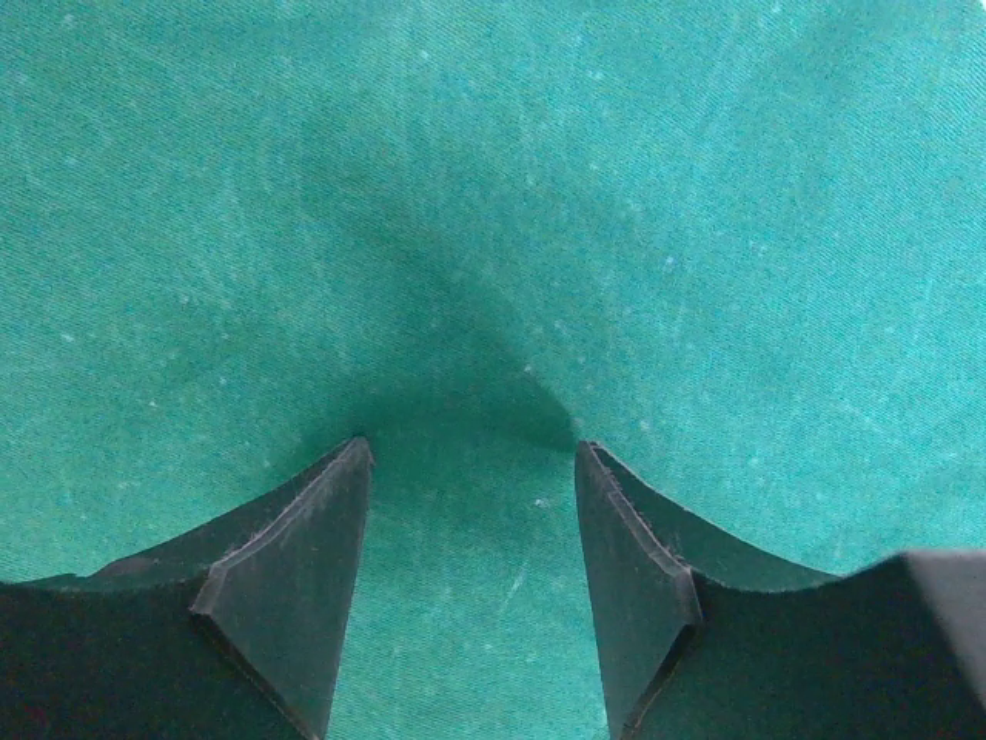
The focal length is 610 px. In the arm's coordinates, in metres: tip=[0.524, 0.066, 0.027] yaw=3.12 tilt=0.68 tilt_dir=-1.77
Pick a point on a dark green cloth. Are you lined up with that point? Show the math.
Dark green cloth: pixel (478, 235)
Spot straight below the gripper: (468, 445)
Gap right in the image ≈ 0.003 m
Gap up in the image ≈ 0.052 m
Image right, in the arm's axes = (cos(yaw), sin(yaw)) = (cos(3.12), sin(3.12)) = (-1.000, 0.022)
Image up, in the arm's axes = (-sin(yaw), cos(yaw)) = (-0.022, -1.000)
Move = gap right × image right + gap up × image up = 0.003 × (-1.000, 0.022) + 0.052 × (-0.022, -1.000) = (-0.004, -0.052) m
New position = tip + move = (0.524, 0.066) + (-0.004, -0.052) = (0.520, 0.014) m
Length of the move = √((-0.004)² + (-0.052)²) = 0.052 m
Lined up (within 0.02 m)? 0.052 ≥ 0.02, so no
